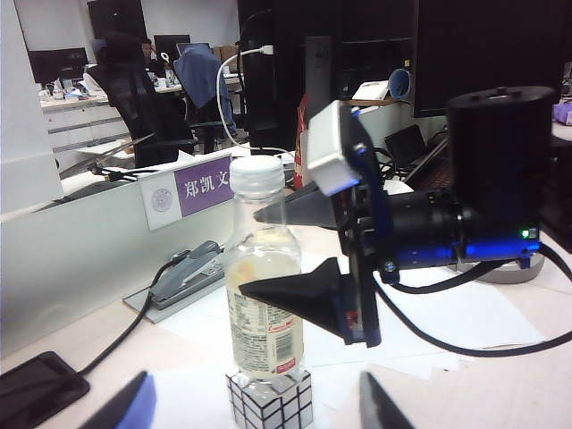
<question>Could you check if the spot at pixel column 500, row 77 is closer to the camera than 300 cm?
Options: No | Yes</question>
<answer>Yes</answer>
<question>Is the spot at pixel column 533, row 396 further back in the scene than the spot at pixel column 130, row 71?
Options: No | Yes</question>
<answer>No</answer>
<question>Measure the straight-line distance from the spot at pixel column 500, row 77 to the spot at pixel column 533, row 396.
Options: 109.1 cm | 75.3 cm</question>
<answer>109.1 cm</answer>
<question>Could you estimate how far the spot at pixel column 557, row 204 is from the camera?
Options: 12.3 cm | 103.6 cm | 25.0 cm | 50.9 cm</question>
<answer>25.0 cm</answer>
<question>Work out how much farther the spot at pixel column 278, row 245 lies from the camera than the spot at pixel column 368, row 273 does.
Options: 3.3 cm | 5.2 cm</question>
<answer>5.2 cm</answer>
